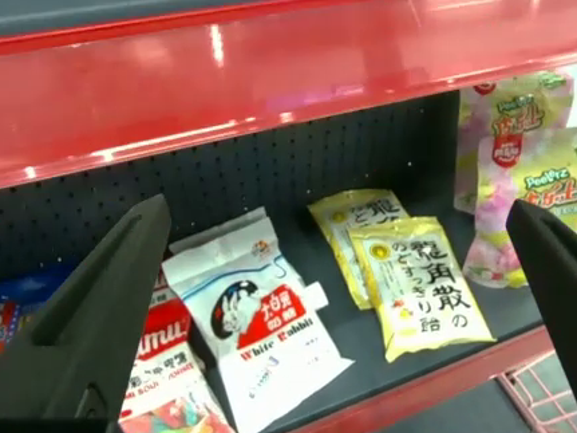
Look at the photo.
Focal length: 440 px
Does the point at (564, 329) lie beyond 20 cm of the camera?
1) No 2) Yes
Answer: 1)
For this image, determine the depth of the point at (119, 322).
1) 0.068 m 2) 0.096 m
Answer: 2)
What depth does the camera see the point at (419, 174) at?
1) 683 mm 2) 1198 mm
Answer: 1)
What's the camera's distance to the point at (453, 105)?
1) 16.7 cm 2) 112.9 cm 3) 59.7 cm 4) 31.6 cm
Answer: 3)
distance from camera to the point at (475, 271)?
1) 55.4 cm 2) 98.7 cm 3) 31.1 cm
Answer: 1)
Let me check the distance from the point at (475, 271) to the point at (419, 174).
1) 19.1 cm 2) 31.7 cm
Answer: 1)
